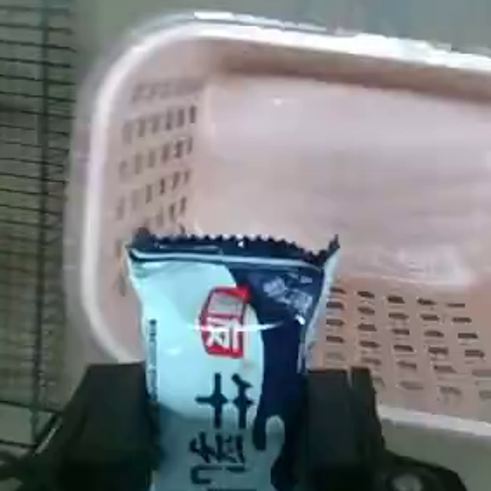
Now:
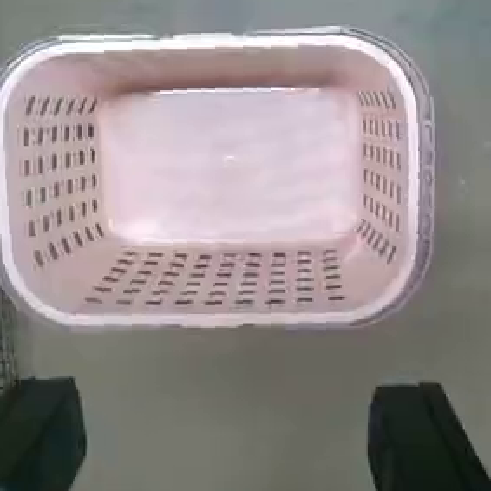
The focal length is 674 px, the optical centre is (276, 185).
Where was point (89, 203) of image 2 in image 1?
[178, 204]
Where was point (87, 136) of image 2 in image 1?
[188, 122]
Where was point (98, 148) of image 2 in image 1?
[196, 135]
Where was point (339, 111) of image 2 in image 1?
out of view
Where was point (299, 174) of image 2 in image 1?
[433, 205]
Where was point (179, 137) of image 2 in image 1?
[296, 138]
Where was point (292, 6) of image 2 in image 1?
out of view
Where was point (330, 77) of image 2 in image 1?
out of view
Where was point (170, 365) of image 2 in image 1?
hidden
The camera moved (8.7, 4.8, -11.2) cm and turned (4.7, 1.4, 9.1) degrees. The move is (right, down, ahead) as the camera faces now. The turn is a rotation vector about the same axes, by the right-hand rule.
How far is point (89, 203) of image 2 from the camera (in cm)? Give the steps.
Same point in image 1: (178, 204)
Lens distortion: small
Corrected for the turn = (178, 204) rotated by (-4.7, -1.4, -9.1) degrees = (169, 276)
Shift in x = 169 - 89 = 80 px
Pixels from centre = 169 - 276 = -107 px
Depth = (focal length · move right - pixels from centre · move ahead) / shift = (674 · 8.7 - (-107) · (-11.2)) / 80 = (5863.8 - 1198.4) / 80 = 4665.4 / 80 = 58.3 cm
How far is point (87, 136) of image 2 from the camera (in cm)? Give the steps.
Same point in image 1: (188, 122)
Lens distortion: small
Corrected for the turn = (188, 122) rotated by (-4.7, -1.4, -9.1) degrees = (167, 193)
Shift in x = 167 - 87 = 80 px
Pixels from centre = 167 - 276 = -109 px
Depth = (focal length · move right - pixels from centre · move ahead) / shift = (674 · 8.7 - (-109) · (-11.2)) / 80 = (5863.8 - 1220.8) / 80 = 4643 / 80 = 58.0 cm
